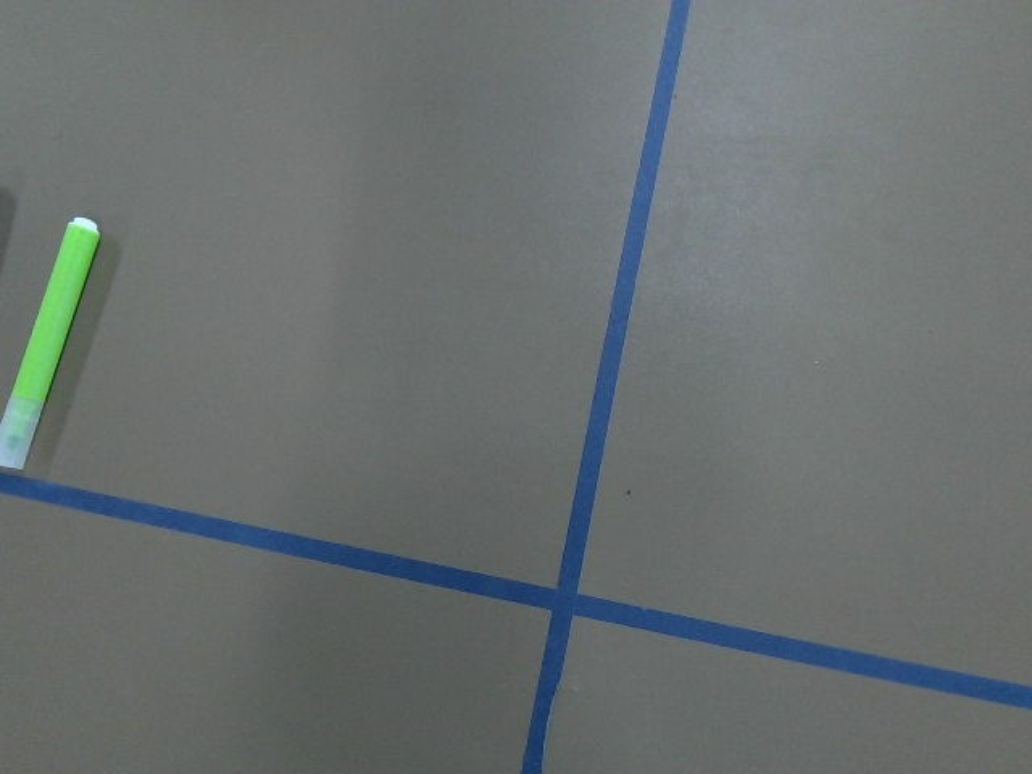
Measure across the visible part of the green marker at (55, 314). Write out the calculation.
Actual size ≈ 13.3 cm
Opposite edges: (4, 466), (88, 219)
Size in the image = √((88 − 4)² + (466 − 219)²) = 261 px
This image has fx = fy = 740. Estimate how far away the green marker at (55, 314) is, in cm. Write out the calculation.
Depth = focal length × actual size / size in the image = 740 × 13.3 / 261 = 37.7 cm
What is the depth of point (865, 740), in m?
0.34
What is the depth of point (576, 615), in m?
0.36
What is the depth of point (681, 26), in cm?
41.2
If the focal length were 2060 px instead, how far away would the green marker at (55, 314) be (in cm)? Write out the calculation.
Depth = focal length × actual size / size in the image = 2060 × 13.3 / 261 = 105.0 cm
